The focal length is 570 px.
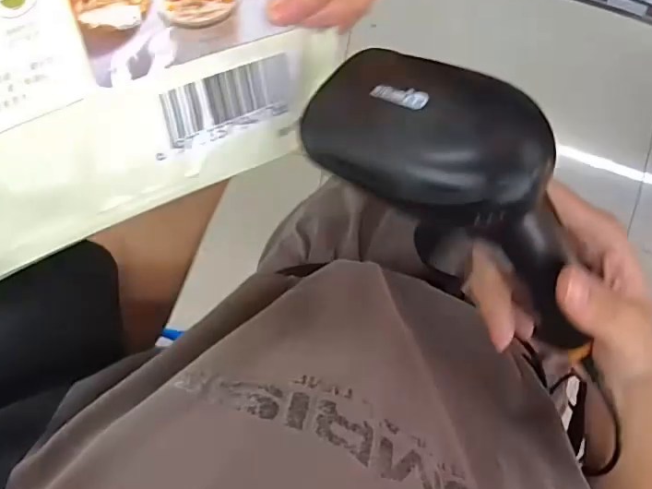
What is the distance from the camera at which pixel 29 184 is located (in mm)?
192

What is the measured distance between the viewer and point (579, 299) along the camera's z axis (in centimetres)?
20.5

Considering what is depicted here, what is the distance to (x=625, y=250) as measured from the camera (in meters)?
0.242

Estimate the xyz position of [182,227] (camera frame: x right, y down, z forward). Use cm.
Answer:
(-8.5, -1.1, 32.9)

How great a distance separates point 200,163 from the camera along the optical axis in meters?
0.235

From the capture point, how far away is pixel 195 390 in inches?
8.02

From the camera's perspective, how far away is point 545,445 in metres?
0.311

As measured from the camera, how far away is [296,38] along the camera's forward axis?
246 millimetres

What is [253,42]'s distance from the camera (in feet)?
0.771

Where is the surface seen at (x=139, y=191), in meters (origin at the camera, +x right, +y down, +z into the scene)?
(-0.075, -0.022, 0.222)

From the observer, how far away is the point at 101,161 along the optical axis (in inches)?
8.16
